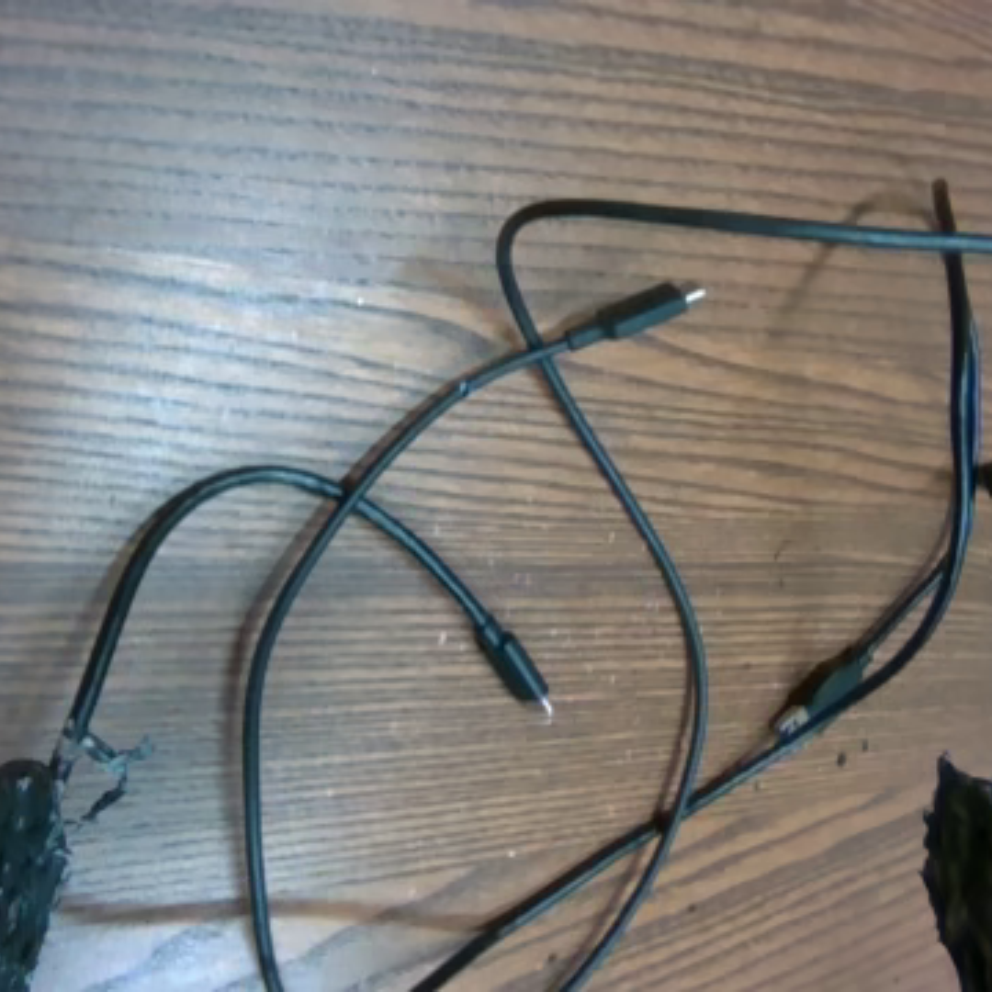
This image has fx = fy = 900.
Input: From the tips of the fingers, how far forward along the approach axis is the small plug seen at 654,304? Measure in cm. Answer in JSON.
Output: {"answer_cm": 19.9}
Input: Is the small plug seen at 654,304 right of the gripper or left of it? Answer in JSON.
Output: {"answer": "right"}
